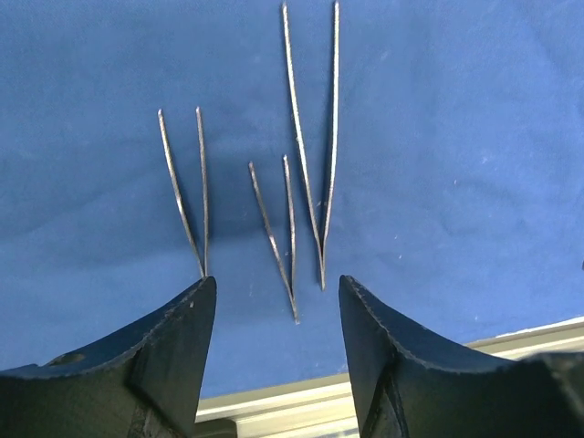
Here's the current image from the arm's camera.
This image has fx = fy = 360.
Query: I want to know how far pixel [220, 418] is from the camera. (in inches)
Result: About 9.9 in.
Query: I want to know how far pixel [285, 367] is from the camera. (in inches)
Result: About 9.1 in.
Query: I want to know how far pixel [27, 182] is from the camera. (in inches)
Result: About 5.7 in.
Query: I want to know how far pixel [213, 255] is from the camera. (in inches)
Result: About 7.1 in.
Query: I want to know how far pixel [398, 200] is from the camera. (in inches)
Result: About 7.4 in.
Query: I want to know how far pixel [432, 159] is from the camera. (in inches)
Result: About 7.1 in.
